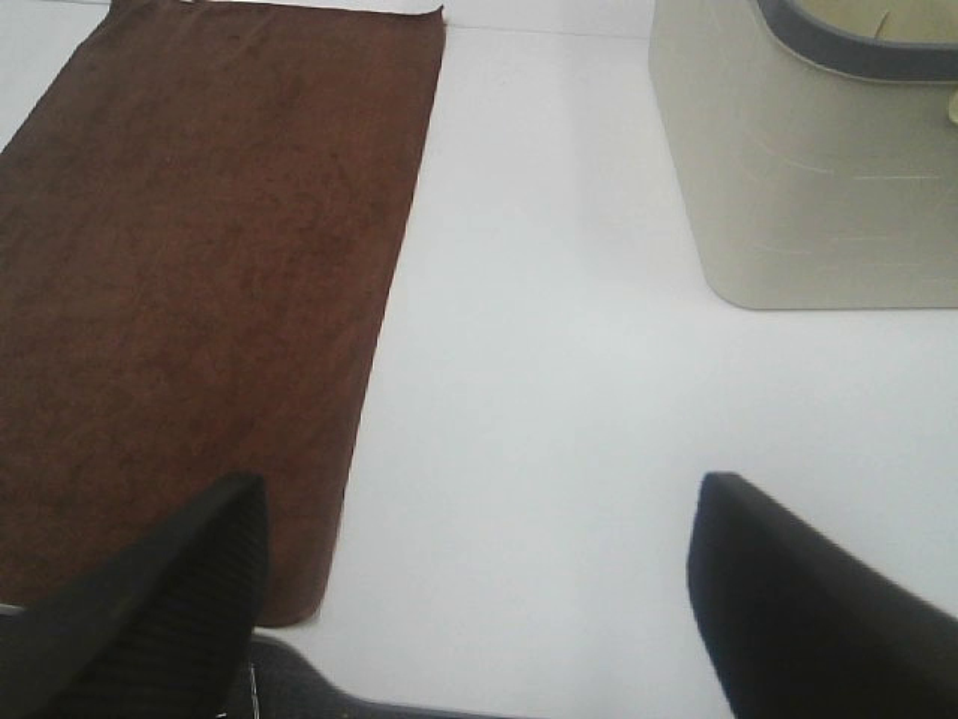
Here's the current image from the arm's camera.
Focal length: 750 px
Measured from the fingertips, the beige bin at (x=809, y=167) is 36 centimetres away.
